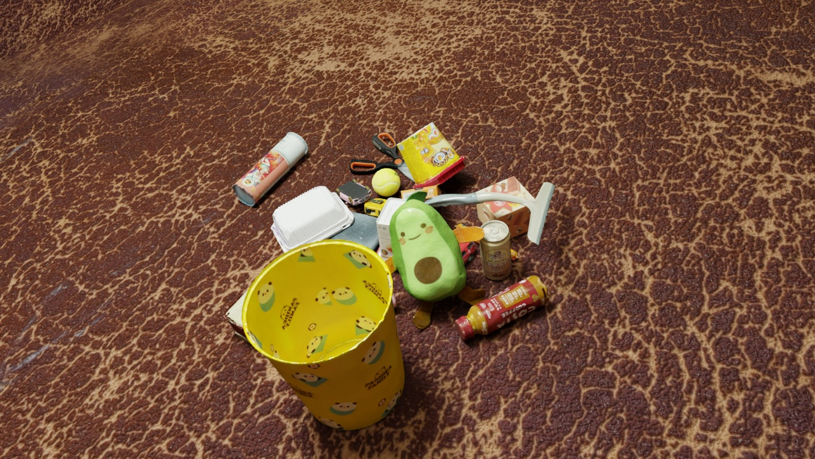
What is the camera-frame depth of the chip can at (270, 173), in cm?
146.2
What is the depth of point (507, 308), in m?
1.036
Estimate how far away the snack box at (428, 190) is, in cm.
125.7
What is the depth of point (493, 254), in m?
1.093
